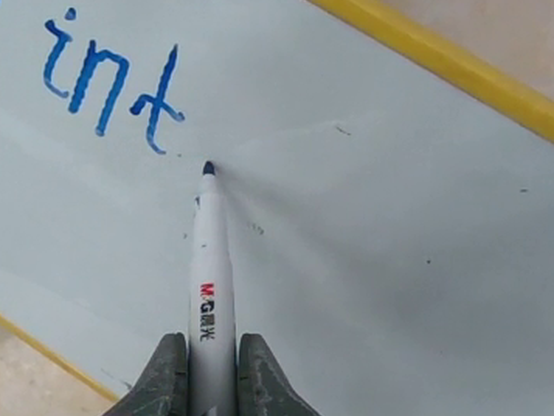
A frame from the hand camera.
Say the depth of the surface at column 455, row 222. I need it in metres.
Around 0.162m.
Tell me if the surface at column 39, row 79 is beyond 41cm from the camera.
No.
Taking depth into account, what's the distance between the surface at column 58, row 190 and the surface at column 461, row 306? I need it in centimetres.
Around 13.3cm.
